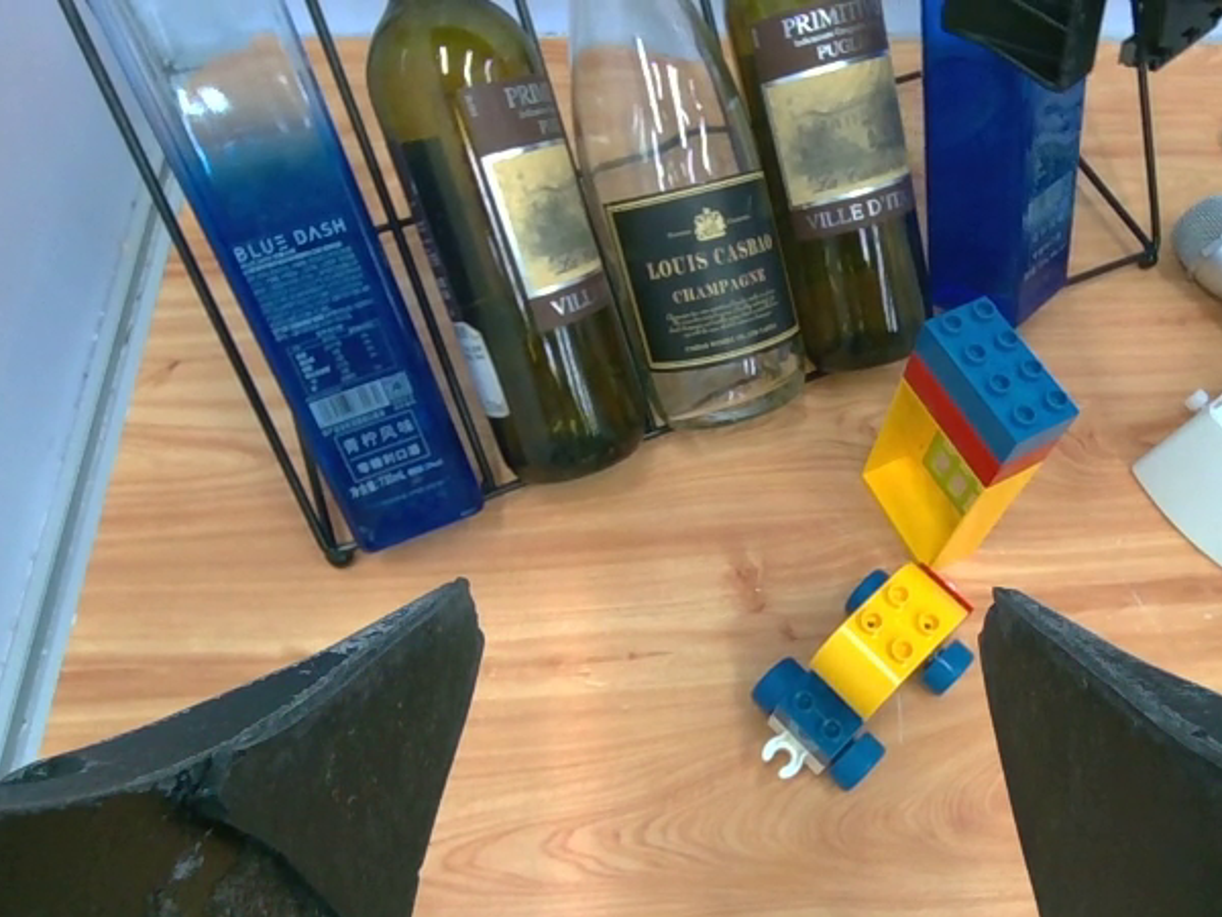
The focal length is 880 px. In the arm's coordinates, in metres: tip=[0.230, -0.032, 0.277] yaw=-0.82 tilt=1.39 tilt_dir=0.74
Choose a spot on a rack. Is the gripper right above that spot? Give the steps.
Rack: pixel (400, 229)
Spot straight below the gripper: (702, 830)
Error right in the image ≈ -0.140 m
Error up in the image ≈ 0.229 m
Image right, in the arm's axes = (cos(yaw), sin(yaw)) = (cos(-0.82), sin(-0.82)) = (0.682, -0.731)
Image up, in the arm's axes = (-sin(yaw), cos(yaw)) = (0.731, 0.682)
Move = error right * image right + error up * image up = -0.140 * (0.682, -0.731) + 0.229 * (0.731, 0.682) = (0.072, 0.259) m
New position = tip + move = (0.230, -0.032) + (0.072, 0.259) = (0.302, 0.227) m
Distance to move = sqrt(0.072^2 + 0.259^2) = 0.269 m
Lined up (within 0.02 m)? 0.269 >= 0.02, so no
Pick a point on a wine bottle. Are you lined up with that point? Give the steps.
Wine bottle: pixel (658, 111)
Spot straight below the gripper: (702, 830)
Error right in the image ≈ -0.029 m
Error up in the image ≈ 0.274 m
Image right, in the arm's axes = (cos(yaw), sin(yaw)) = (cos(-0.82), sin(-0.82)) = (0.682, -0.731)
Image up, in the arm's axes = (-sin(yaw), cos(yaw)) = (0.731, 0.682)
Move = error right * image right + error up * image up = -0.029 * (0.682, -0.731) + 0.274 * (0.731, 0.682) = (0.181, 0.208) m
New position = tip + move = (0.230, -0.032) + (0.181, 0.208) = (0.411, 0.176) m
Distance to move = sqrt(0.181^2 + 0.208^2) = 0.276 m
Lined up (within 0.02 m)? 0.276 >= 0.02, so no
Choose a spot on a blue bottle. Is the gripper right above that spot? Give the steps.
Blue bottle: pixel (208, 56)
Spot straight below the gripper: (702, 830)
Error right in the image ≈ -0.190 m
Error up in the image ≈ 0.236 m
Image right, in the arm's axes = (cos(yaw), sin(yaw)) = (cos(-0.82), sin(-0.82)) = (0.682, -0.731)
Image up, in the arm's axes = (-sin(yaw), cos(yaw)) = (0.731, 0.682)
Move = error right * image right + error up * image up = -0.190 * (0.682, -0.731) + 0.236 * (0.731, 0.682) = (0.043, 0.300) m
New position = tip + move = (0.230, -0.032) + (0.043, 0.300) = (0.273, 0.268) m
Distance to move = sqrt(0.043^2 + 0.300^2) = 0.303 m
Lined up (within 0.02 m)? 0.303 >= 0.02, so no
